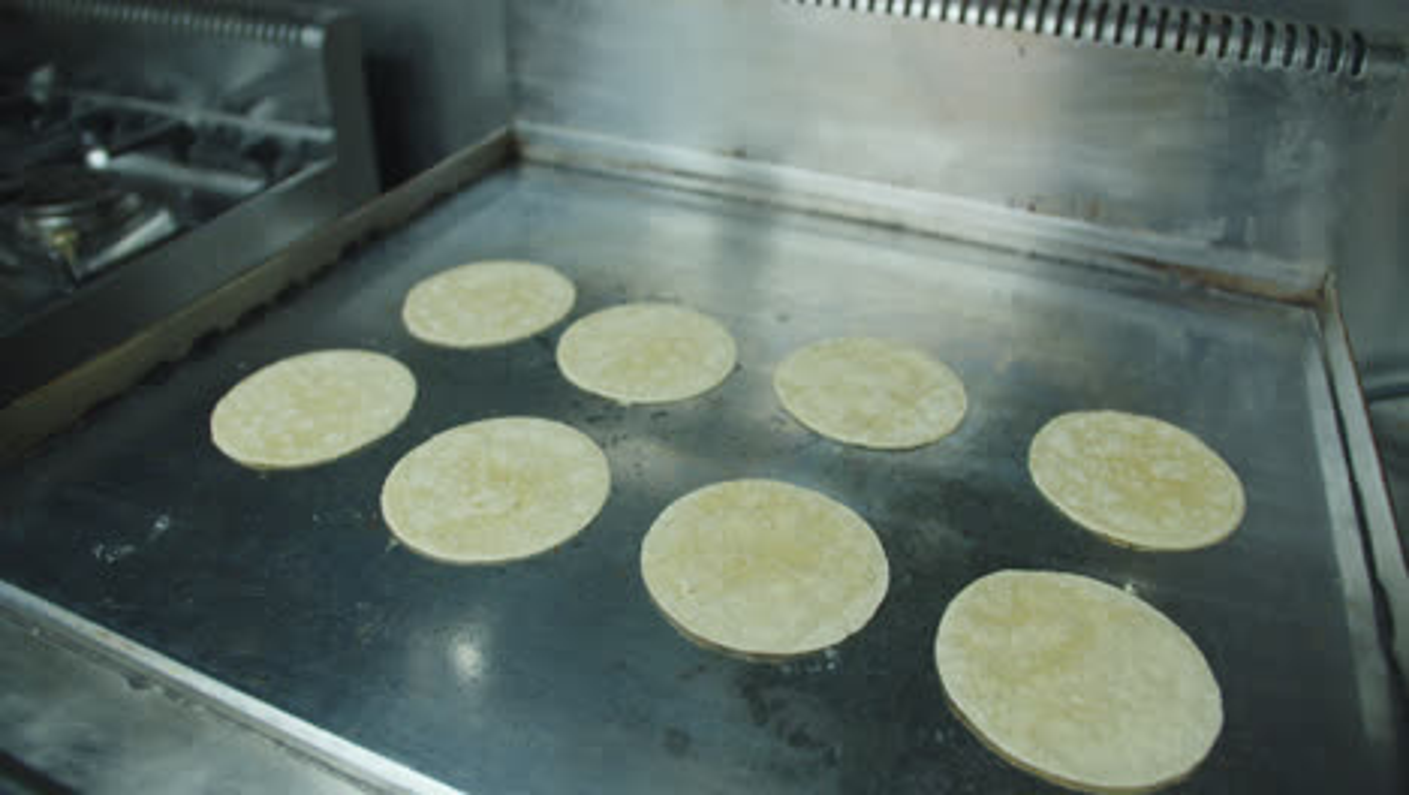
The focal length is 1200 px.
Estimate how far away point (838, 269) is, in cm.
92.1
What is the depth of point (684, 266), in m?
0.928
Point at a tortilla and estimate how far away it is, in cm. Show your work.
Location: (763, 567)
Endpoints: (642, 555), (886, 582)
Apparent size = √((886 - 642)² + (582 - 555)²) = 245 px
Real size ≈ 14.0 cm
Depth = focal length · real size / apparent size = 1200 · 14.0 / 245 = 68.6 cm
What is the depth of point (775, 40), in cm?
93.7
